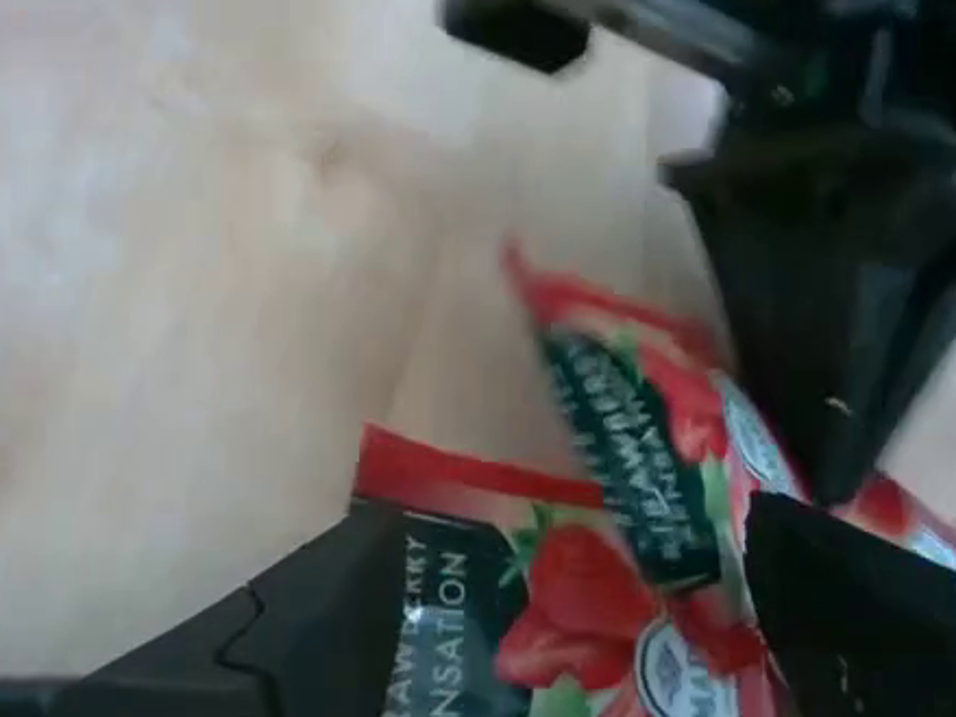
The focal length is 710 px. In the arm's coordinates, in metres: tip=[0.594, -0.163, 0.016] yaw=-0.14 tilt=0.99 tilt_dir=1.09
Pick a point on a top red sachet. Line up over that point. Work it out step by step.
Top red sachet: pixel (639, 454)
Where the gripper would land: (570, 514)
Gap right in the image: about 0.012 m
Gap up in the image: about 0.011 m
Image right, in the arm's axes = (cos(yaw), sin(yaw)) = (cos(-0.14), sin(-0.14)) = (0.990, -0.140)
Image up, in the arm's axes = (-sin(yaw), cos(yaw)) = (0.140, 0.990)
Move = gap right * image right + gap up * image up = 0.012 * (0.990, -0.140) + 0.011 * (0.140, 0.990) = (0.013, 0.009) m
Goal = tip + move = (0.594, -0.163) + (0.013, 0.009) = (0.607, -0.154) m
Distance to move = sqrt(0.013^2 + 0.009^2) = 0.016 m
Lined up already (within 0.02 m)? 0.016 < 0.02, so yes
